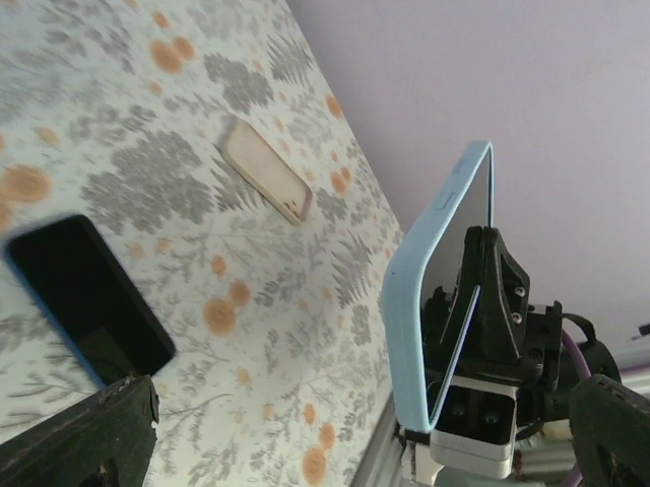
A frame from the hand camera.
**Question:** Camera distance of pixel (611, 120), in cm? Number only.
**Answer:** 71.2

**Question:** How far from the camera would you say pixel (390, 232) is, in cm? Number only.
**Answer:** 84.5

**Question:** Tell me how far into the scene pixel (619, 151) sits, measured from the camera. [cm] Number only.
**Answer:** 72.7

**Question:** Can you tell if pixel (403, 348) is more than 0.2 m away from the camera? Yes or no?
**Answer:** no

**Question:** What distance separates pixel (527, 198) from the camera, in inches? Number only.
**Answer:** 32.2

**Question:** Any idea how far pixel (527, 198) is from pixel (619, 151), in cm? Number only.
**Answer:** 16.9

